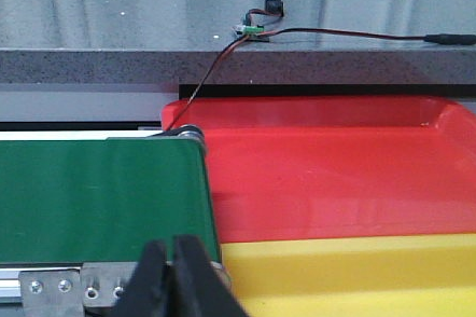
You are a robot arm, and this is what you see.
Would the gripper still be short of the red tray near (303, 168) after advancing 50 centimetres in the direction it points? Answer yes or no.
No.
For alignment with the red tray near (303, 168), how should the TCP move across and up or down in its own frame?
0.127 metres to the right, then 0.142 metres down.
